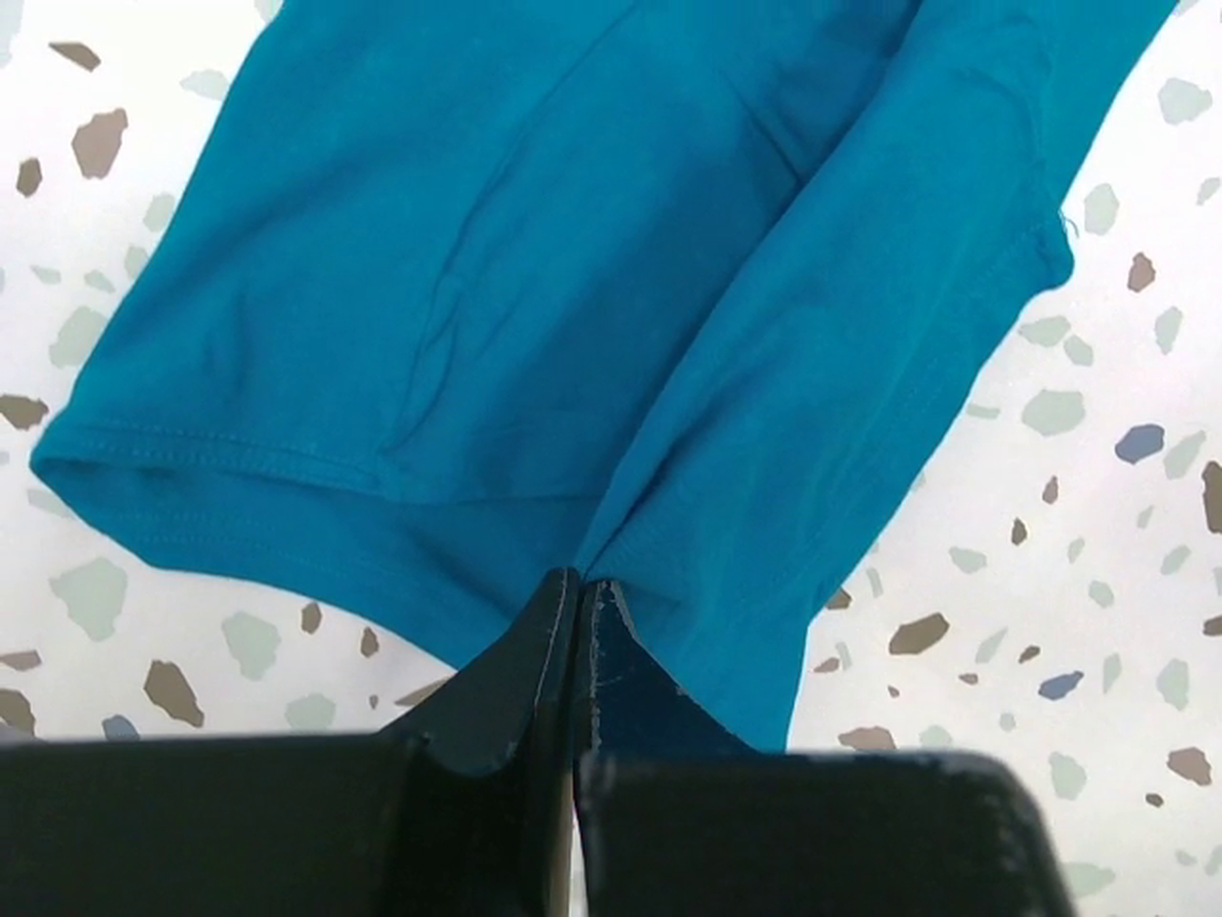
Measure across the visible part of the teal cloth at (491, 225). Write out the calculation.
True span ≈ 22.4 cm
Opposite edges: (213, 133), (971, 385)
Span in pixels = √((971 - 213)² + (385 - 133)²) = 799 px
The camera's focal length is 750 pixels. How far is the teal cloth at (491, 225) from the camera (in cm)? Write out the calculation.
Depth = focal length · true span / span in pixels = 750 · 22.4 / 799 = 21.0 cm
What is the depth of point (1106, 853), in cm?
27.5
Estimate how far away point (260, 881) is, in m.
0.030
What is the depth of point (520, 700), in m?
0.085
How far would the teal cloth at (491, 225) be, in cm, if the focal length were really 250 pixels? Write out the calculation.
Depth = focal length · true span / span in pixels = 250 · 22.4 / 799 = 7.0 cm
